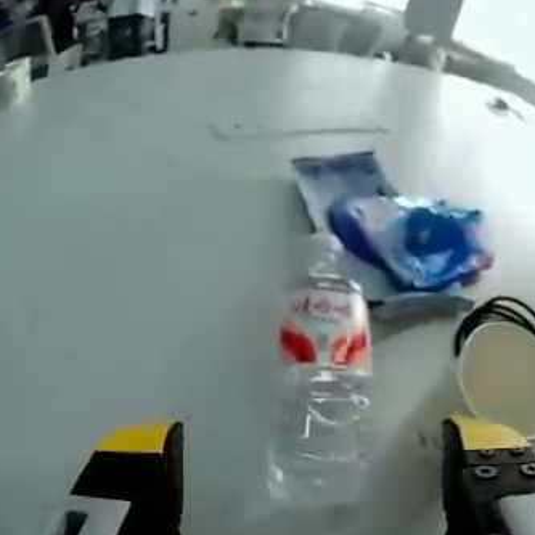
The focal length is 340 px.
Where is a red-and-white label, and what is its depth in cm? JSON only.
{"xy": [325, 330], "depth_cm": 17.4}
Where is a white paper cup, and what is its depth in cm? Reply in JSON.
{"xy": [511, 381], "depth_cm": 16.7}
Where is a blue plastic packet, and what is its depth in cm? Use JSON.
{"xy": [421, 238], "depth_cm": 28.7}
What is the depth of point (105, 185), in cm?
30.8
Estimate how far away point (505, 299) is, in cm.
27.1
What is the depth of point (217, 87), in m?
0.543
